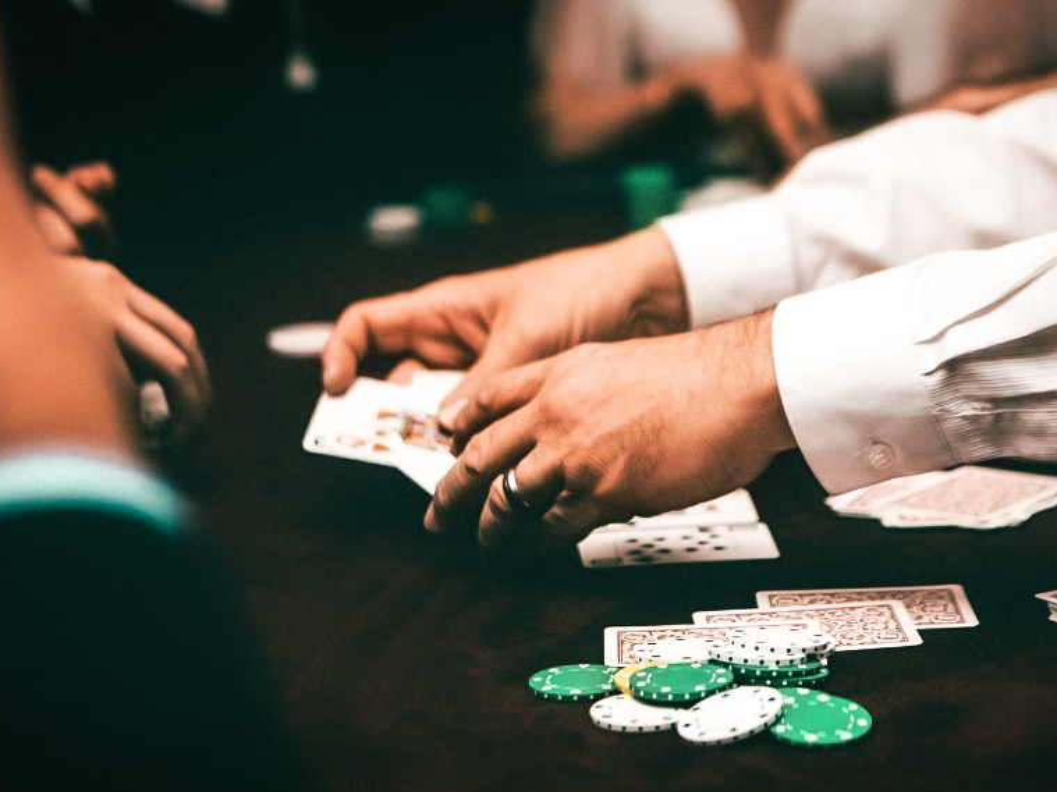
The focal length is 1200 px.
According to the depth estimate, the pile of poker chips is 41.0 cm from the camera.
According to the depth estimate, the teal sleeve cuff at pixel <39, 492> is 39.9 cm from the camera.
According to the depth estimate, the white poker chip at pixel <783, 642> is 42.3 cm from the camera.
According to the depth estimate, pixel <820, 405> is 47.9 cm from the camera.
